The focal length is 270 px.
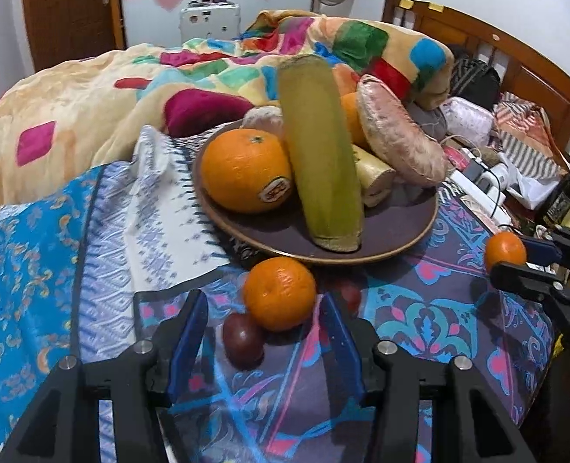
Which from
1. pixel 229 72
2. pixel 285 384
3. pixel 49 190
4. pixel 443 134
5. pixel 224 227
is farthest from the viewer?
pixel 443 134

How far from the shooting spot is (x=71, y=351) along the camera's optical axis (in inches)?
4.05

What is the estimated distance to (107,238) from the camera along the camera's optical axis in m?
0.162

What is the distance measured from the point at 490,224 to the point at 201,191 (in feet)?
0.838

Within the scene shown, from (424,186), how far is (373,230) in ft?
0.194

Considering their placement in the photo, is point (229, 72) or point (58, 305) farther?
point (229, 72)

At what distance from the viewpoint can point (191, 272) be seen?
0.154m

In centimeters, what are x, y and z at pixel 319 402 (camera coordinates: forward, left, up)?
(10.8, -1.7, -8.0)

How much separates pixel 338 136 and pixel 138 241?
143mm

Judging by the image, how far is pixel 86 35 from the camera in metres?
1.318

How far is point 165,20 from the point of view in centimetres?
126.1

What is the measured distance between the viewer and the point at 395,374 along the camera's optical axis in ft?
0.213

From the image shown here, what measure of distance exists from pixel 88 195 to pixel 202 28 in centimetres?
155.3

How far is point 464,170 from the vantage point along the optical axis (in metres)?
0.532

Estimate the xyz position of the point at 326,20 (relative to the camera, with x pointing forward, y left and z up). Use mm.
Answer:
(587, -131, 599)

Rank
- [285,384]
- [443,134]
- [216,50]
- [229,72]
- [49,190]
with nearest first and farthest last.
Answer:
[285,384] < [49,190] < [229,72] < [443,134] < [216,50]

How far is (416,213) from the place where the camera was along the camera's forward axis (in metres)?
0.180

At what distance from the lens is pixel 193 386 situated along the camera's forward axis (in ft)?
0.359

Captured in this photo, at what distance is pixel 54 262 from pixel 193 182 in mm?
115

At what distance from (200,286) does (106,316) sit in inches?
2.41

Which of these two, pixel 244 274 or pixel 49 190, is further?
pixel 49 190

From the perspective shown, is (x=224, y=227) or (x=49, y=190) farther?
(x=49, y=190)

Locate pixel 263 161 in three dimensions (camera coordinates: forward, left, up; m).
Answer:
(0.149, 0.012, 0.039)
